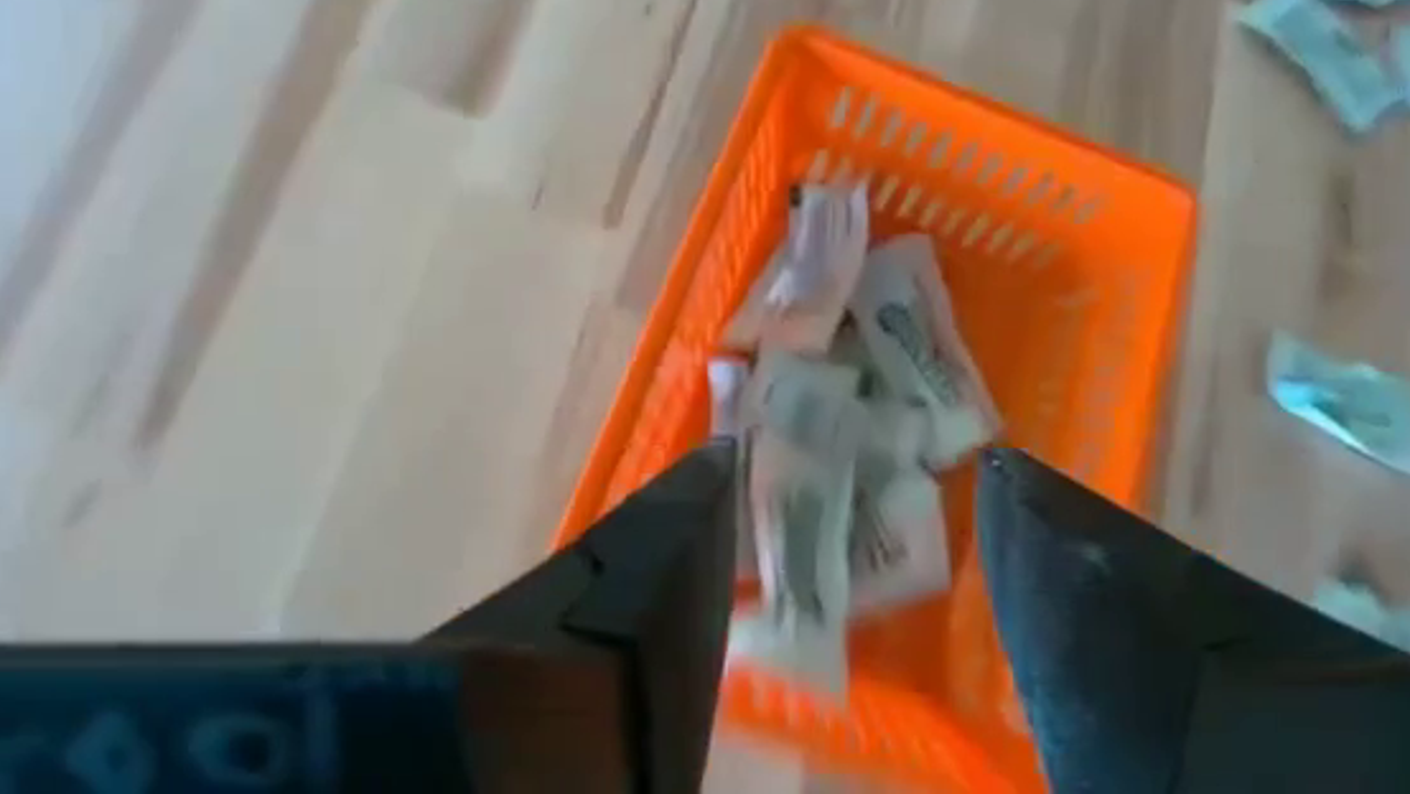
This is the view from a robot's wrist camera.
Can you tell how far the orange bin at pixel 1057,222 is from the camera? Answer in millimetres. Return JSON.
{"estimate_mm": 225}
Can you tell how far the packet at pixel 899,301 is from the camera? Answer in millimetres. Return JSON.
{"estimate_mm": 234}
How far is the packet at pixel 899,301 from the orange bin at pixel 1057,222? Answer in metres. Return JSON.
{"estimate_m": 0.048}
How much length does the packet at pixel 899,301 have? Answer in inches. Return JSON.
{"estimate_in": 2.5}
